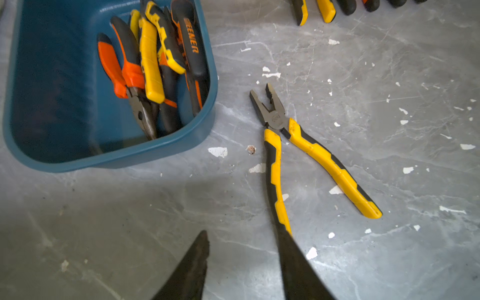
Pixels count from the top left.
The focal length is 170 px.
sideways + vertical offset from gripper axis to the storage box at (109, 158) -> Left: 0.089 m and up: 0.030 m
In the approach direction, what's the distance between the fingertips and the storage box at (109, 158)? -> 0.034 m
